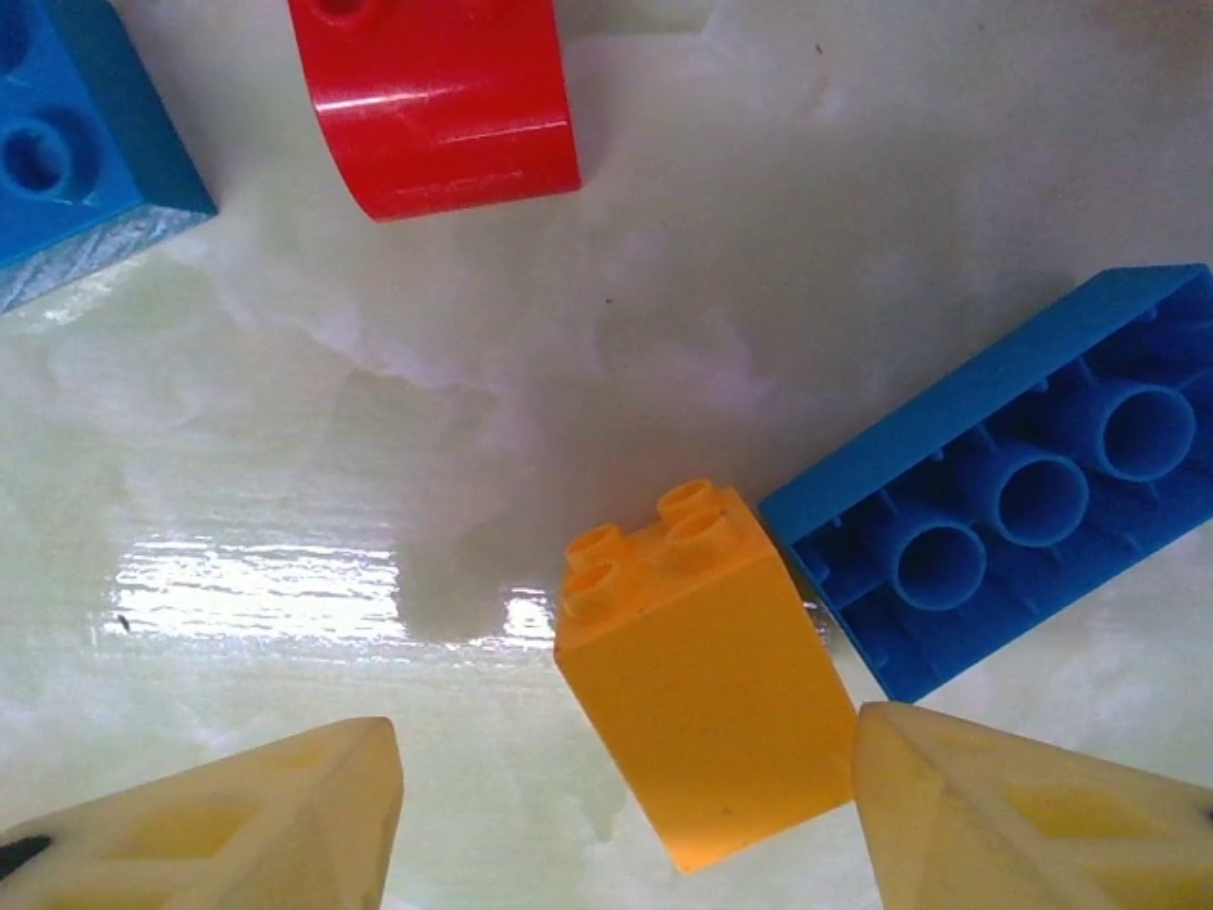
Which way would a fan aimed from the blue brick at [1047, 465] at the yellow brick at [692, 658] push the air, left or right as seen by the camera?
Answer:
left
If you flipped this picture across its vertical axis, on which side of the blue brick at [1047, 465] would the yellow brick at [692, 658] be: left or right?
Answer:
right
